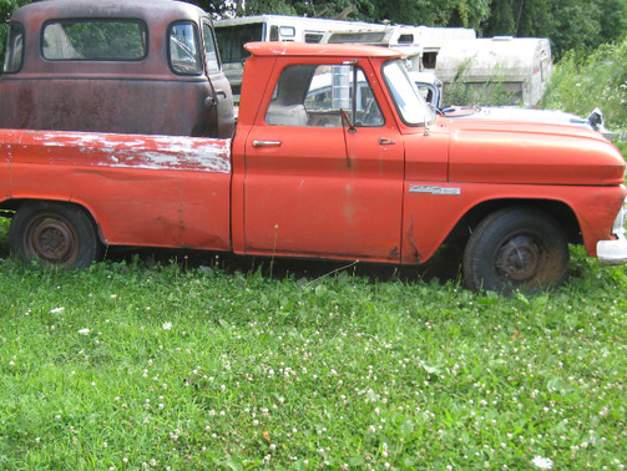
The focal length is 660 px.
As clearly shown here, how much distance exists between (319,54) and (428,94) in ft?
11.7

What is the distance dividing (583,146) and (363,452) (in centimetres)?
283

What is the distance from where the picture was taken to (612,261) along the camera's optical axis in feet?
15.4

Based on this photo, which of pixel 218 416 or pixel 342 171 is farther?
pixel 342 171

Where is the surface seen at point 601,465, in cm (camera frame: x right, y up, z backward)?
(130, -104, -309)

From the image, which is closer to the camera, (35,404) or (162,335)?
(35,404)

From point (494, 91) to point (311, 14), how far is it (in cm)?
1132

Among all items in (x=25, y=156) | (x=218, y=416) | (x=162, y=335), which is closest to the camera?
(x=218, y=416)

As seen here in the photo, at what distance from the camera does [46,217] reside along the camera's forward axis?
5251mm

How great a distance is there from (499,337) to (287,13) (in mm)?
18041

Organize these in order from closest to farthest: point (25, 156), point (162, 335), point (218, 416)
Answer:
point (218, 416)
point (162, 335)
point (25, 156)

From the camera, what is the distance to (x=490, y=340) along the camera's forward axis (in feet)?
13.9

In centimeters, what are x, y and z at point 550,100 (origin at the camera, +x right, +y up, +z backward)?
(499, 286, -1415)

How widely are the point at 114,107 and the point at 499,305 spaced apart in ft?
11.2

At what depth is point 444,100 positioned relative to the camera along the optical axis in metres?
13.3

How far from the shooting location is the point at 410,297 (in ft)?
16.0

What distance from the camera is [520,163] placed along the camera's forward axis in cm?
468

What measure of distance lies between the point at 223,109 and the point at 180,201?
138 cm

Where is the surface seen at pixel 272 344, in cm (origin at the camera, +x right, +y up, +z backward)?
(-26, -67, -412)

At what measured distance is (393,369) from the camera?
3.84 m

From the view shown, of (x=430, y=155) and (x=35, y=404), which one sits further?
(x=430, y=155)

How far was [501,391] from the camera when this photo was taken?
3676 mm

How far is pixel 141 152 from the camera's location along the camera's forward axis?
493cm
